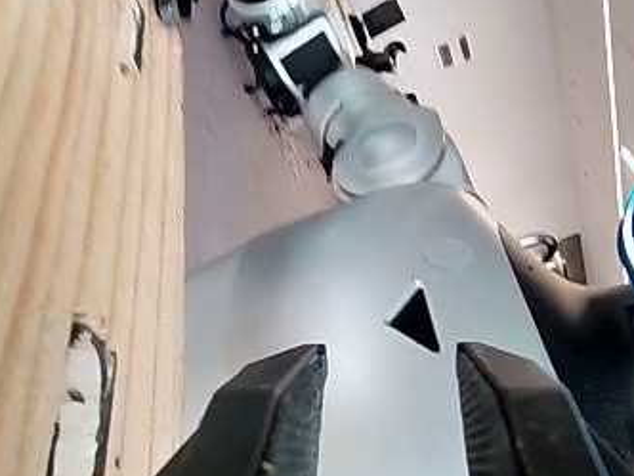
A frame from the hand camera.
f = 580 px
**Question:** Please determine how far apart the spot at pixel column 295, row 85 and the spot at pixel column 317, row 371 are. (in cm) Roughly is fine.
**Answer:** 33 centimetres

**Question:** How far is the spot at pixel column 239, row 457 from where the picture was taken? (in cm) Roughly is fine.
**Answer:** 7 centimetres

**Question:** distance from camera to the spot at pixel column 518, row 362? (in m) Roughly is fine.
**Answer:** 0.08 metres

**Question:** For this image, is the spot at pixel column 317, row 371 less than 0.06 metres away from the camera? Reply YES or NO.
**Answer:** NO

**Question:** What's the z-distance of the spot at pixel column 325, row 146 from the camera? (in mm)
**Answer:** 392 millimetres

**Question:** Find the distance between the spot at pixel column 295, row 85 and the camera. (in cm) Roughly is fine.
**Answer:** 40 centimetres

